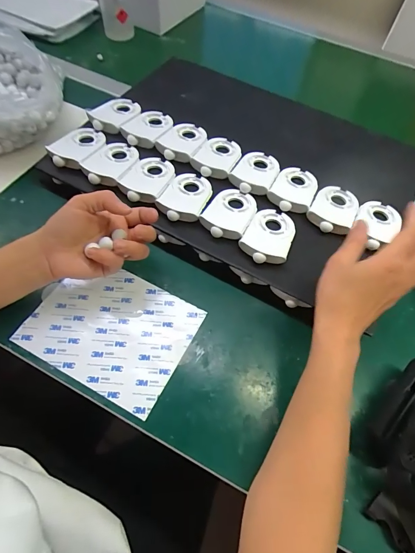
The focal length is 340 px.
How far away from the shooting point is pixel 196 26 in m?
0.792

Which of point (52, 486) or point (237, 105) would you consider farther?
point (237, 105)

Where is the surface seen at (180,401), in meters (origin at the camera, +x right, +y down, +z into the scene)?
(-0.027, 0.128, 0.345)

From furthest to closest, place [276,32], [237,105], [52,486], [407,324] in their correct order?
[276,32] > [237,105] > [407,324] > [52,486]

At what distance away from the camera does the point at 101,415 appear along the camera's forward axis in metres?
0.496

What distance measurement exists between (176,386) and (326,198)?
314 millimetres

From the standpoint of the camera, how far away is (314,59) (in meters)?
1.154

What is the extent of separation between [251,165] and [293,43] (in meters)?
0.731

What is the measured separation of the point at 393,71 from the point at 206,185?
3.811 ft

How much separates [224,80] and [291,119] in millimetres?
130

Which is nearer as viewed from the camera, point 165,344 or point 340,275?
point 340,275

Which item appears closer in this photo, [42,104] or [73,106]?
[42,104]

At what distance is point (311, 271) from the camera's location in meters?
0.411

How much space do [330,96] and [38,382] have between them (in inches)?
54.47

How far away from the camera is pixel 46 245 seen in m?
0.333

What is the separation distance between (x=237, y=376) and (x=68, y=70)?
61.7 cm

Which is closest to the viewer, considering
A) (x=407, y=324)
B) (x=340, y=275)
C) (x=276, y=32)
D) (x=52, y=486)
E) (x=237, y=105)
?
(x=340, y=275)

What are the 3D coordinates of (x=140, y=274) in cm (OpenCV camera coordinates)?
(-8.3, -0.2, 41.6)

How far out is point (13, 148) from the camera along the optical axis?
49.4 cm

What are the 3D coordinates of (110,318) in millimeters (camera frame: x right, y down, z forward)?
(-112, 48, 385)

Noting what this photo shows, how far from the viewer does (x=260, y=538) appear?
10.98 inches

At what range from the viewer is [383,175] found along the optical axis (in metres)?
0.517

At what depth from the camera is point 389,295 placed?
31.1 cm
